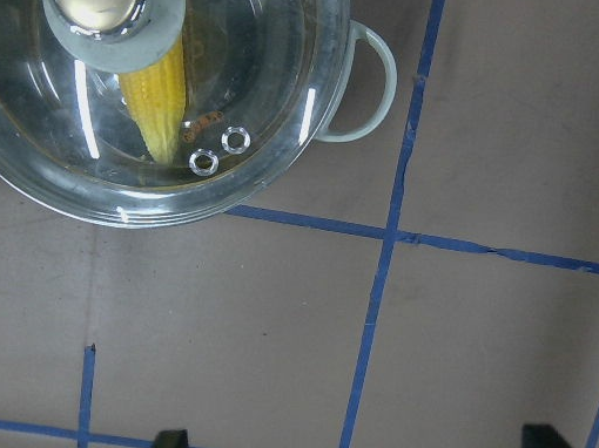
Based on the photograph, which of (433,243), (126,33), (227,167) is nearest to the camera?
(126,33)

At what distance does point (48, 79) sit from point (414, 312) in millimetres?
346

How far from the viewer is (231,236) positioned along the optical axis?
18.73 inches

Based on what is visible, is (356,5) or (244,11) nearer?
(244,11)

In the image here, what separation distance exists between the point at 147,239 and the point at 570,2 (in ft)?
1.310

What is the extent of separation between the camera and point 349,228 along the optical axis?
474mm

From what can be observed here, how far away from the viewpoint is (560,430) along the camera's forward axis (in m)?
0.513

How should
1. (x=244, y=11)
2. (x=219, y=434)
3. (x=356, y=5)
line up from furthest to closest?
(x=219, y=434) → (x=356, y=5) → (x=244, y=11)

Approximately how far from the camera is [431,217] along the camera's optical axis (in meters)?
0.472

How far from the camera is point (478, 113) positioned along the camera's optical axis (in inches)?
17.91

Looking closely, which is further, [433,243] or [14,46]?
[433,243]

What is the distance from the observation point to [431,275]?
482 millimetres

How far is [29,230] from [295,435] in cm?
30.3

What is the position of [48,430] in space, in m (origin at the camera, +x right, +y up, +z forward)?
(-0.236, -0.195, 0.512)

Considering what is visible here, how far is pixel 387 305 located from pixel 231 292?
139 millimetres

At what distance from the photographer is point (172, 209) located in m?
0.337

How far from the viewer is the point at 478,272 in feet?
1.580

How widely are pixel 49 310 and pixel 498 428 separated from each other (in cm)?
43.0

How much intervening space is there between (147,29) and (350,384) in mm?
358

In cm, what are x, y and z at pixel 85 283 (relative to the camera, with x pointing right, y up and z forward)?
(-18.9, -5.2, 48.4)

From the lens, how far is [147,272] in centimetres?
48.2

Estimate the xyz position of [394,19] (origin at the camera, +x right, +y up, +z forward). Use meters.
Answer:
(0.076, 0.164, 0.440)
